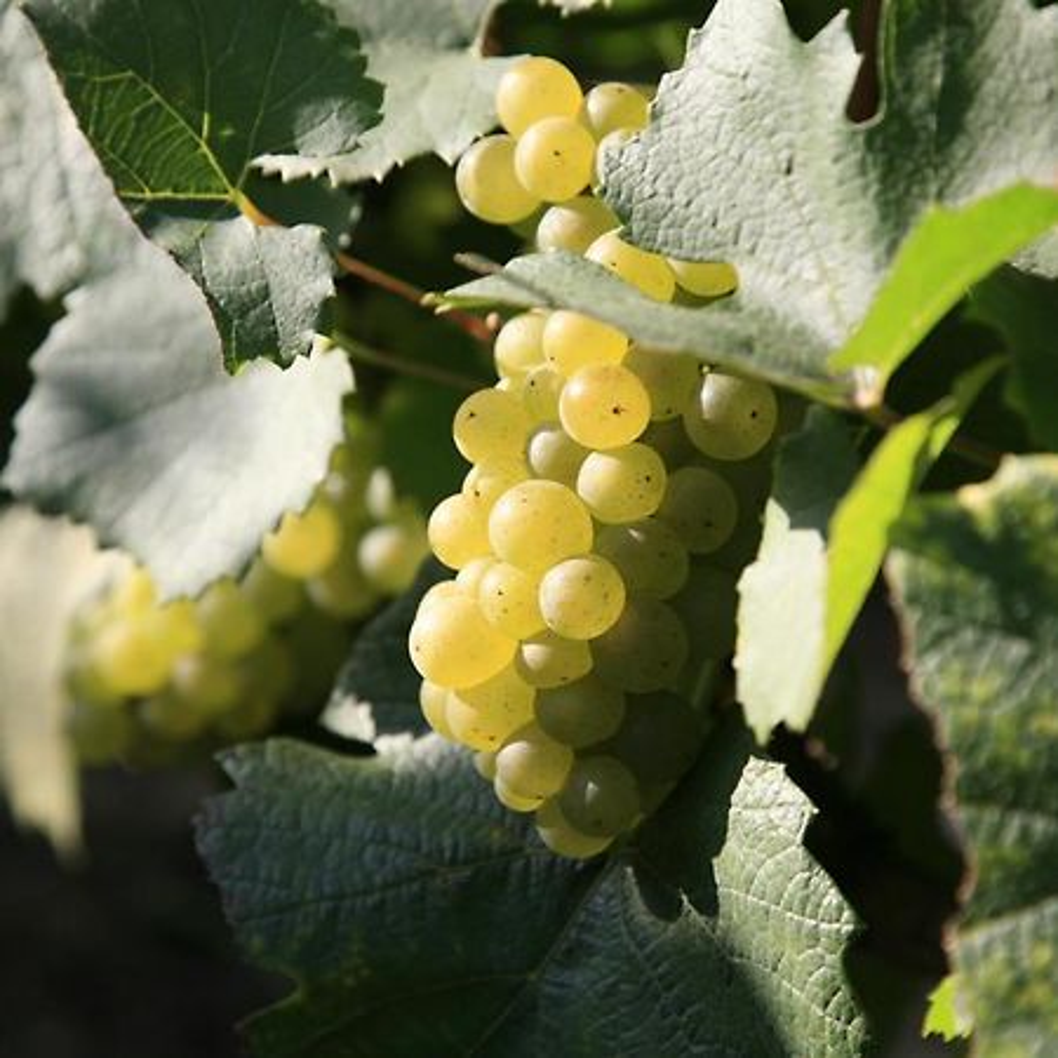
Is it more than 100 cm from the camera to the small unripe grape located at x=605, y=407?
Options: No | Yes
No
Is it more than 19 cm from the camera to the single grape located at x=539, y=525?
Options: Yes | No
Yes
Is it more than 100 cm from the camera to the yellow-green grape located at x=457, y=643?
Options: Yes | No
No
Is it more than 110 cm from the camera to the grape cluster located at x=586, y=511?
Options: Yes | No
No
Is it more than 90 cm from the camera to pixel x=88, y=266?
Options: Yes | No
No
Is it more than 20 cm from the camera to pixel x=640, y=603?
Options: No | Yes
Yes
